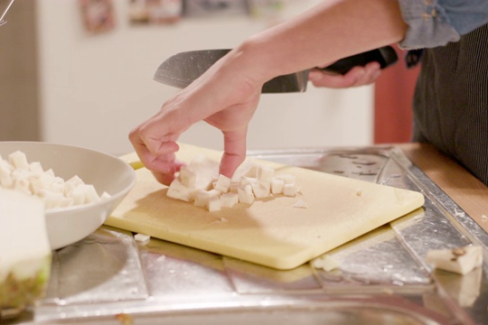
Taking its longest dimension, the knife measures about 0.29 m.
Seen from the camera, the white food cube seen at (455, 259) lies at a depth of 1.15 m.
